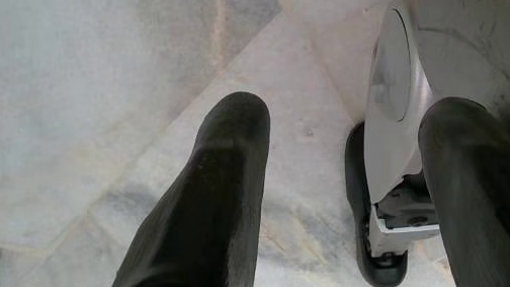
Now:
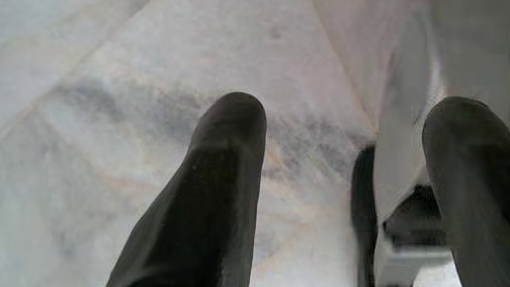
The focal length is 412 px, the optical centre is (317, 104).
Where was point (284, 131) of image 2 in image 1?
[322, 225]
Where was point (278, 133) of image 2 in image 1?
[316, 228]
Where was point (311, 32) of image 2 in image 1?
[343, 129]
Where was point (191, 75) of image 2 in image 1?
hidden
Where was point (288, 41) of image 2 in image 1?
[322, 138]
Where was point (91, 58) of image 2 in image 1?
[136, 163]
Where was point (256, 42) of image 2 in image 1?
[290, 140]
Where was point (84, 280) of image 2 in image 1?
out of view
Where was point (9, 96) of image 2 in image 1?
[64, 203]
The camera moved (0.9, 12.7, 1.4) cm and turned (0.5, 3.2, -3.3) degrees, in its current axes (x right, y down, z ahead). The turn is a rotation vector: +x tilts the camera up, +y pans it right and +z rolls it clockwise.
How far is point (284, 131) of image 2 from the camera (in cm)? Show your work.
In image 1: (322, 225)
Lens distortion: small
Without the rotation = (322, 225) rotated by (-0.5, -3.2, 3.3) degrees = (292, 229)
Parallax in y = 229 - 131 = 98 px
Pixels from centre = 229 - 104 = 125 px
Depth = (focal length * move down - pixels from centre * move ahead) / parallax = (412 * 12.7 - 125 * 1.4) / 98 = (5232.4 - 175) / 98 = 5057.4 / 98 = 51.6 cm
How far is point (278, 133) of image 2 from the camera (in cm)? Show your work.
In image 1: (316, 228)
Lens distortion: small
Without the rotation = (316, 228) rotated by (-0.5, -3.2, 3.3) degrees = (286, 231)
Parallax in y = 231 - 133 = 98 px
Pixels from centre = 231 - 104 = 127 px
Depth = (focal length * move down - pixels from centre * move ahead) / parallax = (412 * 12.7 - 127 * 1.4) / 98 = (5232.4 - 177.8) / 98 = 5054.6 / 98 = 51.6 cm
